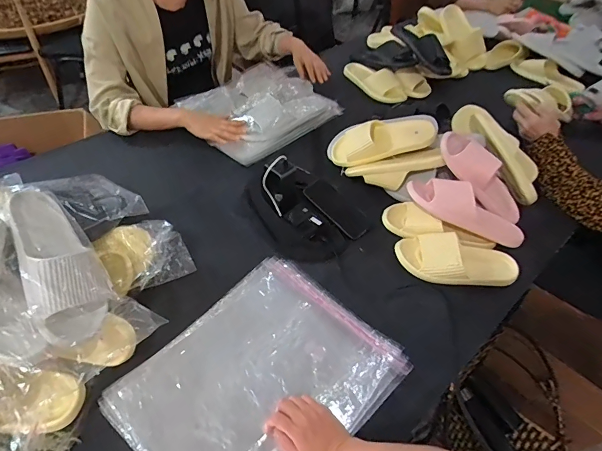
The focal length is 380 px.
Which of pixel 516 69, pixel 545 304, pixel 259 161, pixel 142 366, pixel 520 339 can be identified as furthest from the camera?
pixel 516 69

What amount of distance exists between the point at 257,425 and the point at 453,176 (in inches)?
27.29

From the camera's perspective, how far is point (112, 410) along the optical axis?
1.780 ft

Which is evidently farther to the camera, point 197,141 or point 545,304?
point 545,304

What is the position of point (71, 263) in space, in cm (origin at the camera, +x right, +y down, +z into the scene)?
(-33.1, 5.5, 53.2)

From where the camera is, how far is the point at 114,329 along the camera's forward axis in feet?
1.97

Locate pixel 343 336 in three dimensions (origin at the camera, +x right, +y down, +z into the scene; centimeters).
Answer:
(7.3, 19.6, 68.4)

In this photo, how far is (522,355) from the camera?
1.21 metres

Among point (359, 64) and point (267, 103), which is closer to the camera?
point (267, 103)

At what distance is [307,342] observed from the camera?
2.193ft

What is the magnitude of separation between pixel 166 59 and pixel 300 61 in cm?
41.2

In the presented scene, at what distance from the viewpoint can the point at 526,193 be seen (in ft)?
3.21

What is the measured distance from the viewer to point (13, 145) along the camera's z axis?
5.986 ft

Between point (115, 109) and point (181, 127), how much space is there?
176 mm

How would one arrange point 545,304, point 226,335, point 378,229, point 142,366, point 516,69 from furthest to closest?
point 516,69 > point 545,304 > point 378,229 > point 226,335 > point 142,366

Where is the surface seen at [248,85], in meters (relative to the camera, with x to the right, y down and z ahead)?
(-0.162, -0.430, 1.167)

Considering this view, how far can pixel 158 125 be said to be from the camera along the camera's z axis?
1019mm

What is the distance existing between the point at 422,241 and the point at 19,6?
2503 mm

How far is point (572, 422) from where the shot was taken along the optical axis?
124.5 centimetres

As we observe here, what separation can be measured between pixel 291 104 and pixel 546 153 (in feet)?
2.29

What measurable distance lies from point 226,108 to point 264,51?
31.6cm

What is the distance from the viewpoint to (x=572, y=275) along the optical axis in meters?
1.21
